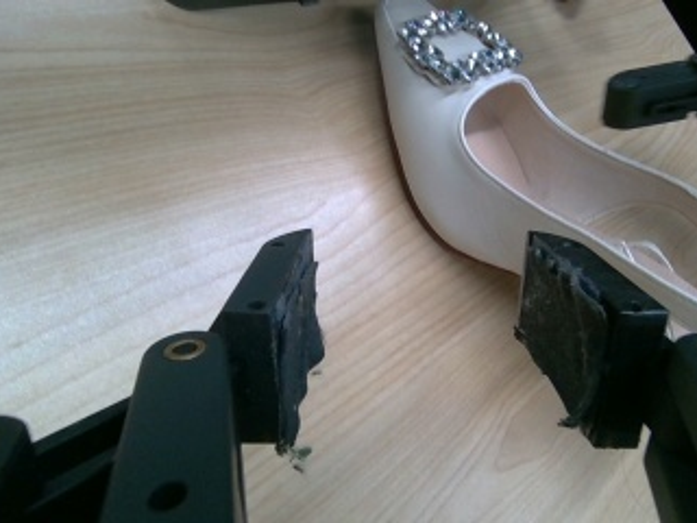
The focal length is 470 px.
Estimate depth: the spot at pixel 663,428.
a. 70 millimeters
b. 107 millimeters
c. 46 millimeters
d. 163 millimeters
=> a.
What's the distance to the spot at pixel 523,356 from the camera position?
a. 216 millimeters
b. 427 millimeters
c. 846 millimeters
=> a.
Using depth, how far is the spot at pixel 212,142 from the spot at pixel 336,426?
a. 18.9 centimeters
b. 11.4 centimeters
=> b.
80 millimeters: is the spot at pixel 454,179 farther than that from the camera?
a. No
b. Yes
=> b.
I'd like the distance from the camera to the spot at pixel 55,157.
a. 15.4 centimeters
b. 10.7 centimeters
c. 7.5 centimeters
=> a.
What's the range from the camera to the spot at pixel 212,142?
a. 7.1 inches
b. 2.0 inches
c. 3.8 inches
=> a.
